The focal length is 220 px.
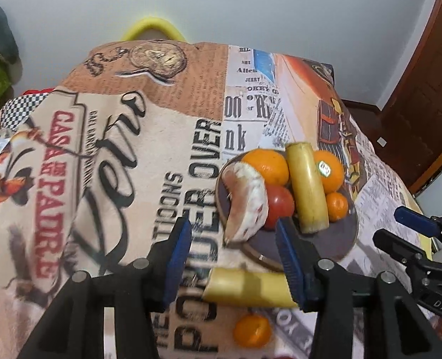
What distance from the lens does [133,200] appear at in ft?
0.791

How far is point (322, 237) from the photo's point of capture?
9.57 inches

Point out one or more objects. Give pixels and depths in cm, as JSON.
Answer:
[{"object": "peeled pomelo segment", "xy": [247, 203], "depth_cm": 19.5}, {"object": "loose mandarin", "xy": [252, 330], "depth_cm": 15.4}, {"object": "printed tablecloth", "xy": [135, 158], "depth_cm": 27.3}]

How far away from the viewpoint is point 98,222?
0.208 m

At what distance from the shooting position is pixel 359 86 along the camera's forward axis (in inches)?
59.53

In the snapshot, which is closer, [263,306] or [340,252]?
[263,306]

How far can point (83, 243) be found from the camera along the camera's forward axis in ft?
0.609

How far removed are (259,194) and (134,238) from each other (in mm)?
135

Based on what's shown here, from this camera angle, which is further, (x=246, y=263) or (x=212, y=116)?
(x=212, y=116)

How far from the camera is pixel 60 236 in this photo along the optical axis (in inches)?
7.39

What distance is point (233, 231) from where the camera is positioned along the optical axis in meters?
0.196

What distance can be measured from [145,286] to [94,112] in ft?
1.032

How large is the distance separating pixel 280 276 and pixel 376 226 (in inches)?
7.64

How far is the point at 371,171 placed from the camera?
0.330m

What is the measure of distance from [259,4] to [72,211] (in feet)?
4.169

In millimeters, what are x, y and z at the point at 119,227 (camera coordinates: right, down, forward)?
(-110, 53, 214)

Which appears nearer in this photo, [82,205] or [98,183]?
[82,205]

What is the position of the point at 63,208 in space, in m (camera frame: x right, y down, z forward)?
(-0.183, 0.037, 0.202)
